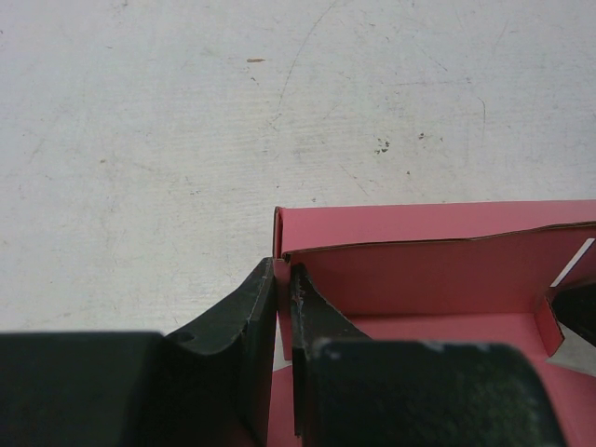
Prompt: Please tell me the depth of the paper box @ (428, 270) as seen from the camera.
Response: 0.142 m

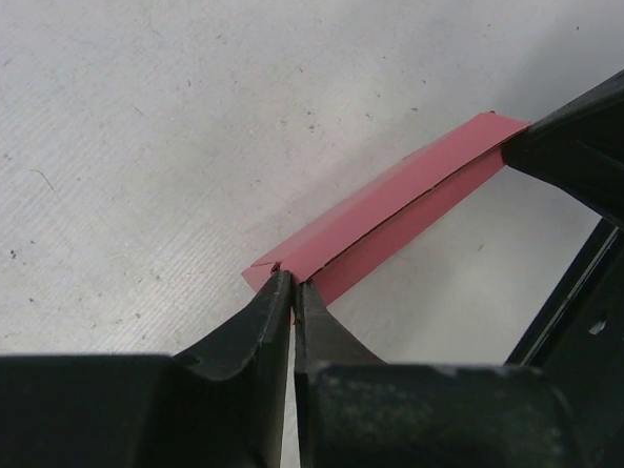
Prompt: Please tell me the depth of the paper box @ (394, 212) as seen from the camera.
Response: 0.163 m

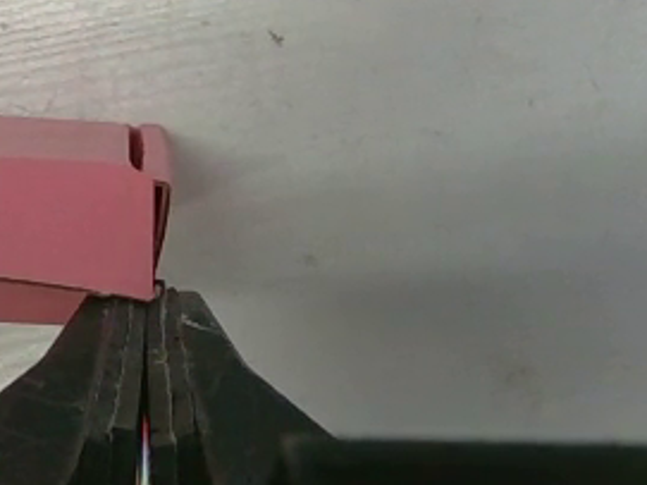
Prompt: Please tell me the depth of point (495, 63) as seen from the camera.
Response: 0.222 m

